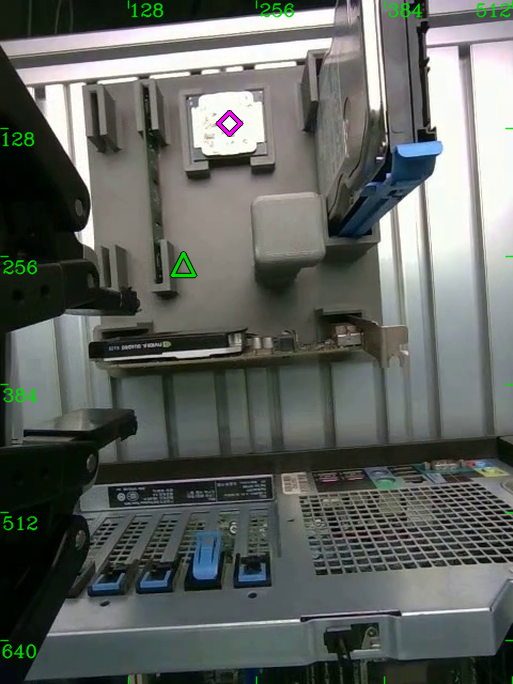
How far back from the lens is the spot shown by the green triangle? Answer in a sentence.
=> From the viewpoint of this photo, the spot shown by the green triangle is 313mm away.
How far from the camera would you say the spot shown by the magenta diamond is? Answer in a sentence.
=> The image puts the spot shown by the magenta diamond at a depth of 293mm.
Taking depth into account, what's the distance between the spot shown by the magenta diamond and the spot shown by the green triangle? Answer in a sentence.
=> The 3D distance between the spot shown by the magenta diamond and the spot shown by the green triangle comes to 104mm.
